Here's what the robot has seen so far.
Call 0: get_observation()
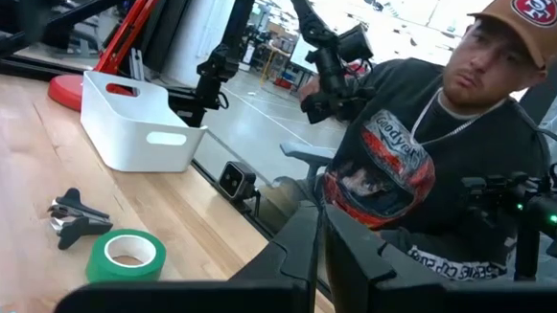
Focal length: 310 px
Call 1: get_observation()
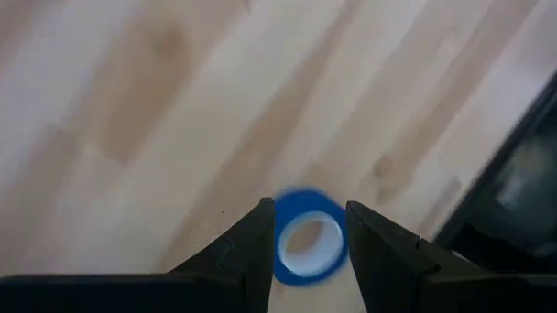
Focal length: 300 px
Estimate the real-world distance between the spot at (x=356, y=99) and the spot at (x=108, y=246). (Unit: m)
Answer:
0.210 metres.
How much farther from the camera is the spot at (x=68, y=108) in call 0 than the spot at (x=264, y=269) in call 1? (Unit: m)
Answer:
0.441 metres.
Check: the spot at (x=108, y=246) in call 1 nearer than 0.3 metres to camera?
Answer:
Yes.
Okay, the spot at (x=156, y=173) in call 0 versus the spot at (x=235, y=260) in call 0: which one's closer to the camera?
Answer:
The spot at (x=235, y=260) in call 0.
